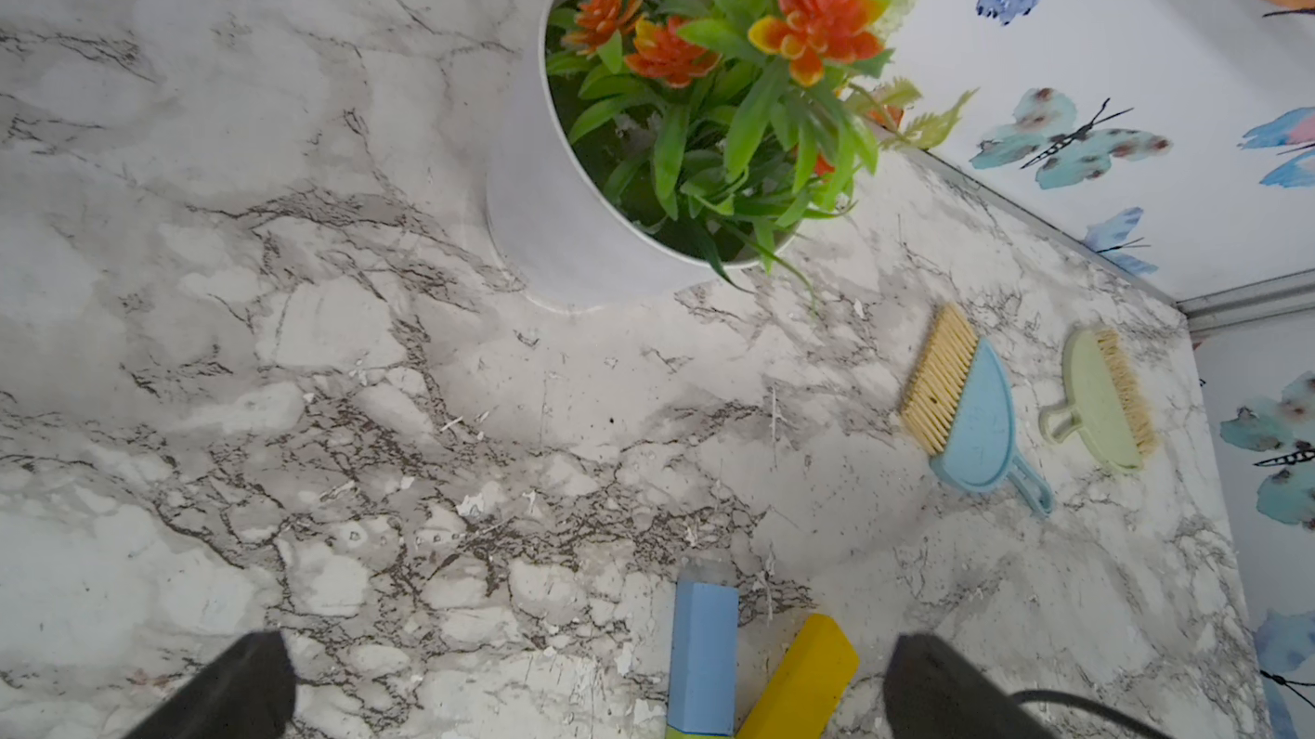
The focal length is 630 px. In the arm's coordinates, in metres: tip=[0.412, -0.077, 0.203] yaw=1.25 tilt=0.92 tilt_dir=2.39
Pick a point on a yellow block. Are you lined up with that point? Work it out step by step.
Yellow block: pixel (783, 729)
Going straight down, the gripper lands at: (359, 588)
Gap right in the picture ~ 0.206 m
Gap up in the picture ~ -0.066 m
Picture right, in the arm's axes = (cos(yaw), sin(yaw)) = (cos(1.25), sin(1.25)) = (0.315, 0.949)
Picture up, in the arm's axes = (-sin(yaw), cos(yaw)) = (-0.949, 0.315)
Move = gap right * picture right + gap up * picture up = 0.206 * (0.315, 0.949) + (-0.066) * (-0.949, 0.315) = (0.128, 0.175) m
Goal = tip + move = (0.412, -0.077) + (0.128, 0.175) = (0.540, 0.098) m
Distance to move = sqrt(0.128**2 + 0.175**2) = 0.217 m
Lined up (within 0.02 m)? 0.217 >= 0.02, so no
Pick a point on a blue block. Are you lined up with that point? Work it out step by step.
Blue block: pixel (702, 659)
Going straight down, the gripper lands at: (359, 588)
Gap right in the picture ~ 0.159 m
Gap up in the picture ~ -0.034 m
Picture right, in the arm's axes = (cos(yaw), sin(yaw)) = (cos(1.25), sin(1.25)) = (0.315, 0.949)
Picture up, in the arm's axes = (-sin(yaw), cos(yaw)) = (-0.949, 0.315)
Move = gap right * picture right + gap up * picture up = 0.159 * (0.315, 0.949) + (-0.034) * (-0.949, 0.315) = (0.082, 0.140) m
Goal = tip + move = (0.412, -0.077) + (0.082, 0.140) = (0.494, 0.063) m
Distance to move = sqrt(0.082**2 + 0.140**2) = 0.162 m
Lined up (within 0.02 m)? 0.162 >= 0.02, so no
